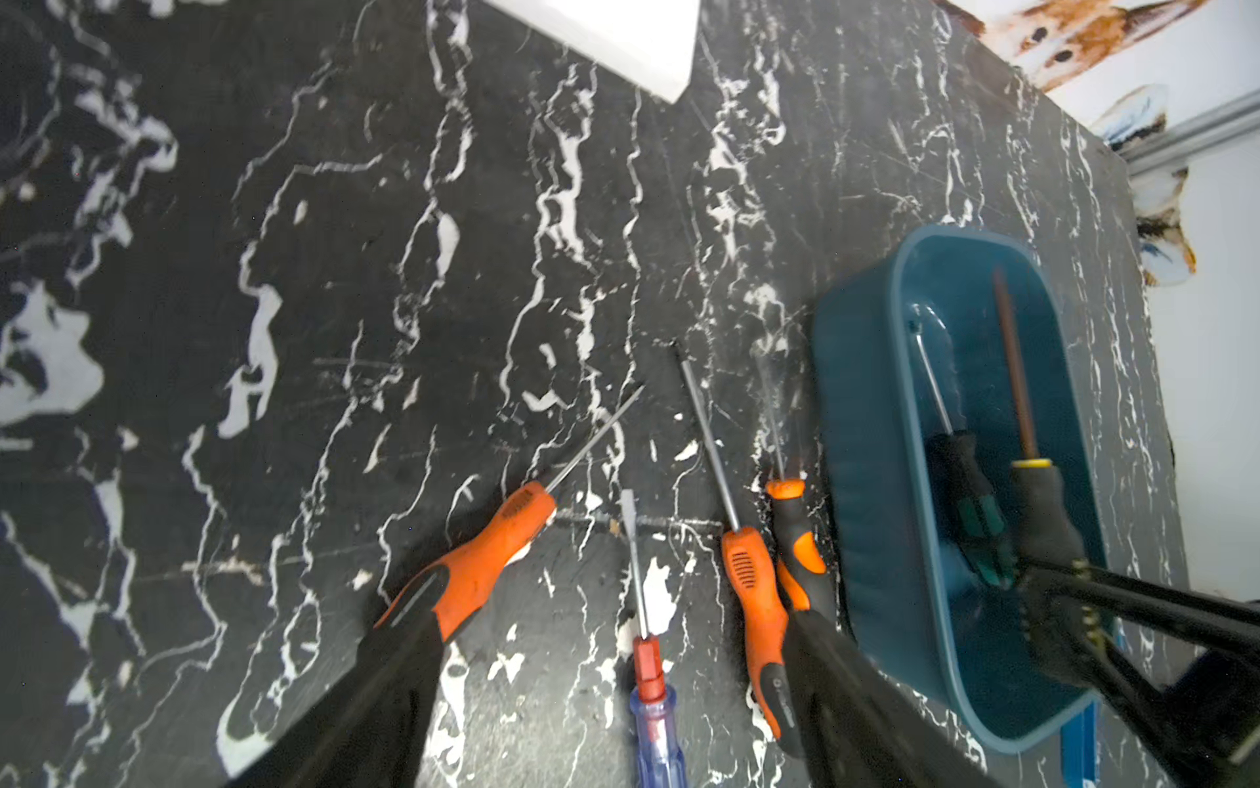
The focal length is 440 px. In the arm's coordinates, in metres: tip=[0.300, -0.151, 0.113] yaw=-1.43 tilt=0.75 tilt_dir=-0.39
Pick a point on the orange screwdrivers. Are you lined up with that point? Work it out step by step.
Orange screwdrivers: pixel (476, 567)
Going straight down, the gripper lands at: (519, 556)
Offset right in the image ~ -0.017 m
Offset up in the image ~ -0.002 m
Image right, in the arm's axes = (cos(yaw), sin(yaw)) = (cos(-1.43), sin(-1.43)) = (0.140, -0.990)
Image up, in the arm's axes = (-sin(yaw), cos(yaw)) = (0.990, 0.140)
Move = offset right * image right + offset up * image up = -0.017 * (0.140, -0.990) + (-0.002) * (0.990, 0.140) = (-0.004, 0.017) m
Target = tip + move = (0.300, -0.151) + (-0.004, 0.017) = (0.296, -0.134) m
Length of the move = sqrt((-0.004)**2 + 0.017**2) = 0.017 m
Lined up (within 0.02 m)? 0.017 < 0.02, so yes
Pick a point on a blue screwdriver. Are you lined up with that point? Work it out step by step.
Blue screwdriver: pixel (658, 723)
Going straight down, the gripper lands at: (519, 556)
Offset right in the image ~ 0.061 m
Offset up in the image ~ -0.068 m
Image right, in the arm's axes = (cos(yaw), sin(yaw)) = (cos(-1.43), sin(-1.43)) = (0.140, -0.990)
Image up, in the arm's axes = (-sin(yaw), cos(yaw)) = (0.990, 0.140)
Move = offset right * image right + offset up * image up = 0.061 * (0.140, -0.990) + (-0.068) * (0.990, 0.140) = (-0.059, -0.070) m
Target = tip + move = (0.300, -0.151) + (-0.059, -0.070) = (0.241, -0.221) m
Length of the move = sqrt((-0.059)**2 + (-0.070)**2) = 0.092 m
Lined up (within 0.02 m)? 0.092 >= 0.02, so no
